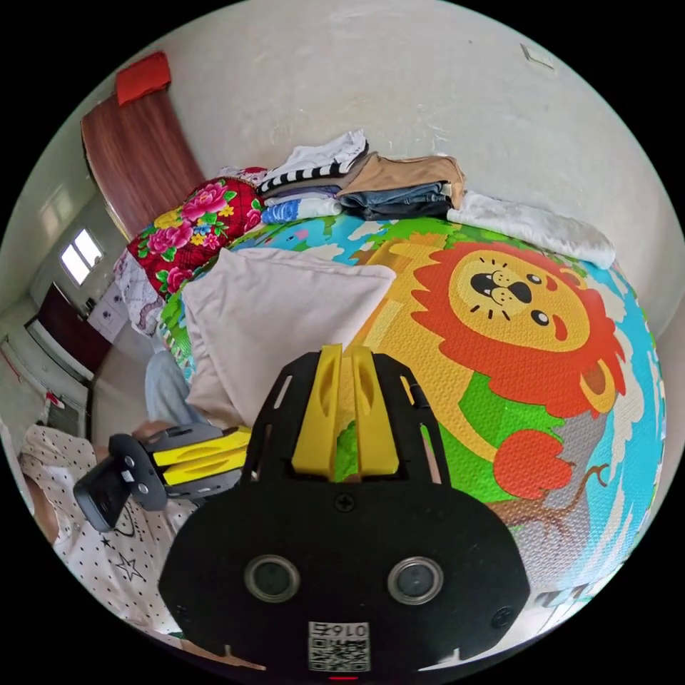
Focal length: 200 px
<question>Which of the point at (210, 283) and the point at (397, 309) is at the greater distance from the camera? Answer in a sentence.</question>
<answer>Comparing how far the point at (210, 283) and the point at (397, 309) are from the camera, the farther is the point at (210, 283).</answer>
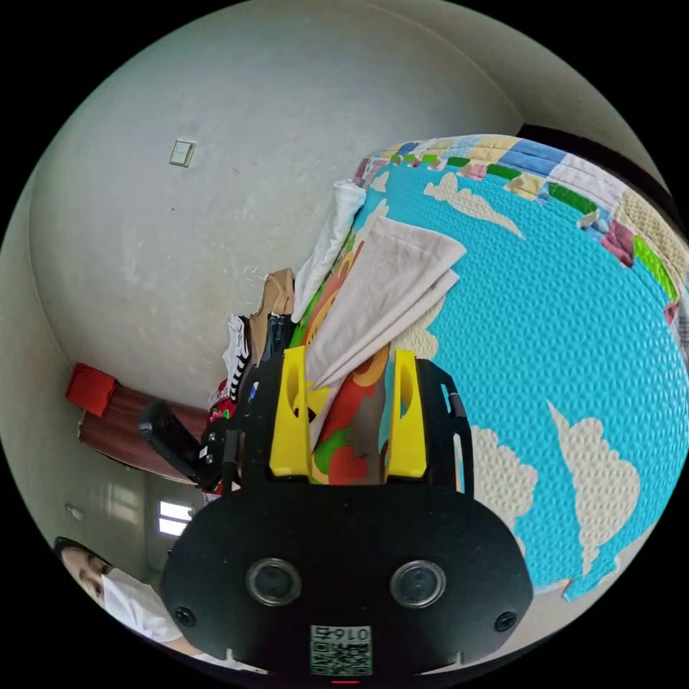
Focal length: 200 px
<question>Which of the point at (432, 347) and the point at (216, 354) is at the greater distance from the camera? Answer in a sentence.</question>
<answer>Comparing how far the point at (432, 347) and the point at (216, 354) are from the camera, the farther is the point at (216, 354).</answer>
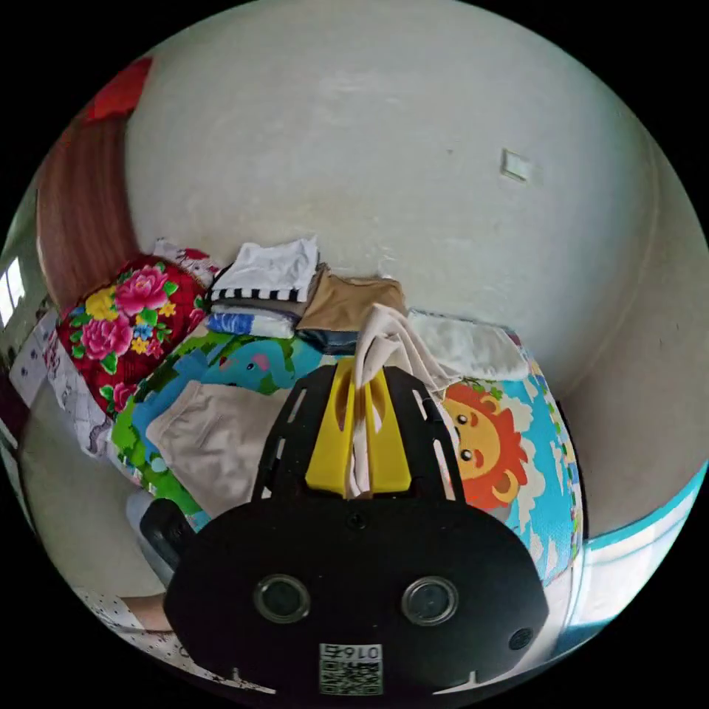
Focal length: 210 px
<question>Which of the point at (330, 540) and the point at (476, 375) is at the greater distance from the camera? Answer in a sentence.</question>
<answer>Comparing how far the point at (330, 540) and the point at (476, 375) are from the camera, the farther is the point at (476, 375).</answer>
